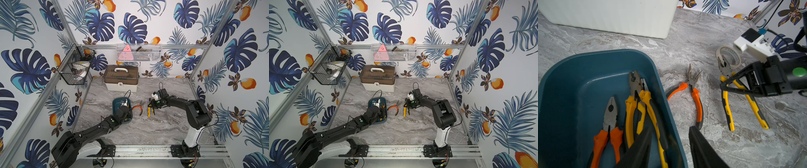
How far do the fingertips need to slide left or right to match up with the tape roll @ (728, 50) in mm? 233 millimeters to the right
How much further along its pointing direction must the tool tip go to reach the level of the tape roll @ (728, 50) in mm? roughly 320 millimeters
Homework: given the wrist camera view, must the robot's hand move up or down to point directly at the tape roll @ (728, 50)? up
